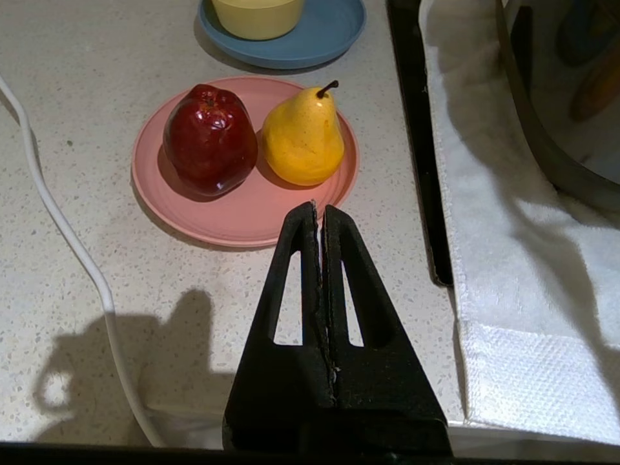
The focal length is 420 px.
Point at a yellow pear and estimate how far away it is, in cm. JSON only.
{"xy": [301, 130], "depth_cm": 31.1}
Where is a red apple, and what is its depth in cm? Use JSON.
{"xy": [210, 141], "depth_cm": 28.8}
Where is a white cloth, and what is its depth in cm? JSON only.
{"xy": [569, 272], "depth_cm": 31.4}
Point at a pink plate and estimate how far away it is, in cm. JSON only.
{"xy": [236, 220], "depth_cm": 33.2}
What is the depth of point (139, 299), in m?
0.30
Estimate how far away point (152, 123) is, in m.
0.36
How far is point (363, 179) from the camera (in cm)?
36.2
